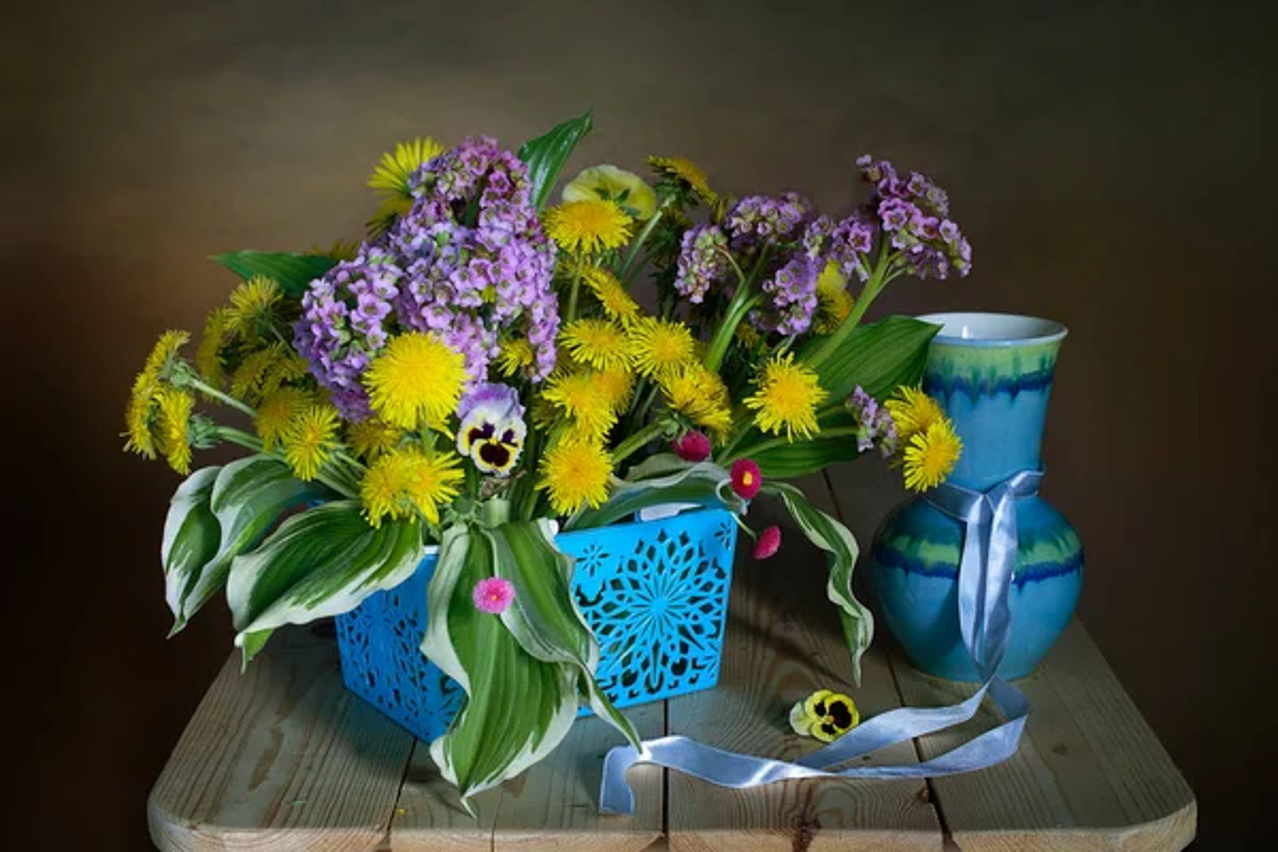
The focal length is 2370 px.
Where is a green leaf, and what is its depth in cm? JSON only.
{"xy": [490, 678], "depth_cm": 112.1}
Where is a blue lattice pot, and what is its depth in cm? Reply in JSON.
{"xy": [614, 595], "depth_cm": 120.9}
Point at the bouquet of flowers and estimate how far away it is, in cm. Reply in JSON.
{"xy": [535, 403], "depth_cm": 117.9}
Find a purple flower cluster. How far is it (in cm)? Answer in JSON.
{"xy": [439, 277], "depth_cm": 107.5}
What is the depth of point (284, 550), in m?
1.15
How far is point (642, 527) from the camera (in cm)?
120.1
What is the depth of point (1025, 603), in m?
1.26
